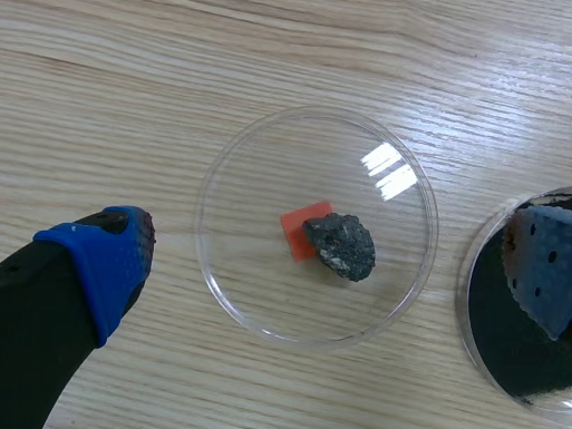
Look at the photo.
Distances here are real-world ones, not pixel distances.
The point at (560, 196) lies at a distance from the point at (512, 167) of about 2.3 centimeters.
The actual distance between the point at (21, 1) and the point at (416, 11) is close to 17.3 centimeters.
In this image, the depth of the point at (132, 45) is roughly 19.2 centimeters.
